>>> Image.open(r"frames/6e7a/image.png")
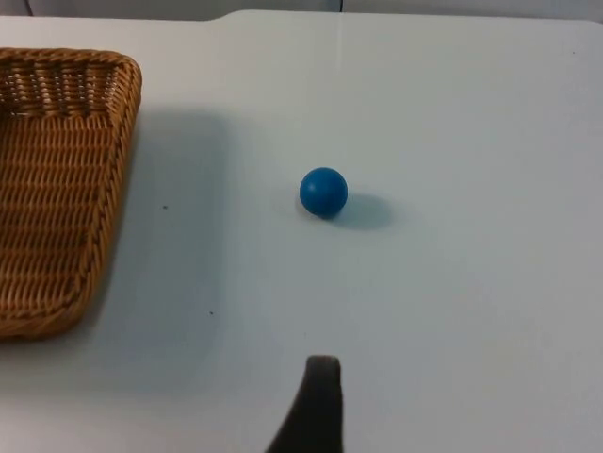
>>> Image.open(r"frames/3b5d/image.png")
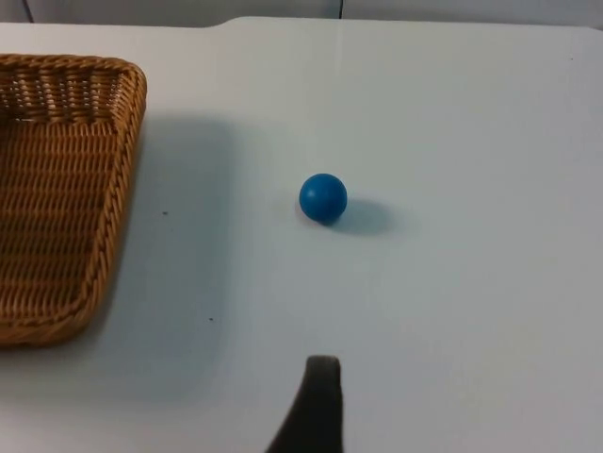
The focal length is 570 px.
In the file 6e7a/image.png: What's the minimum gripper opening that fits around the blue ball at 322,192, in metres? 0.043
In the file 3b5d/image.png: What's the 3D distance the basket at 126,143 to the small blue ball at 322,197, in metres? 0.172
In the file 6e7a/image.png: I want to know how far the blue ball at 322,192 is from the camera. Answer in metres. 0.496
